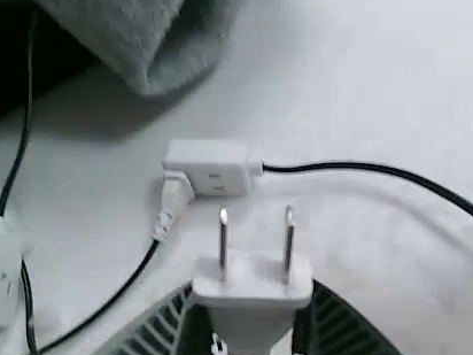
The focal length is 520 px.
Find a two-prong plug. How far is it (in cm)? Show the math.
Location: (253, 292)
Edges: (209, 310), (311, 276)
Apparent size = √((311 − 209)² + (310 − 276)²) = 108 px
True size ≈ 2.4 cm
Distance = focal length × true size / apparent size = 520 × 2.4 / 108 = 11.6 cm
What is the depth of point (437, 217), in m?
0.25
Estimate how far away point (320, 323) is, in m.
0.11
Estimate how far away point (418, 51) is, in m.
0.32
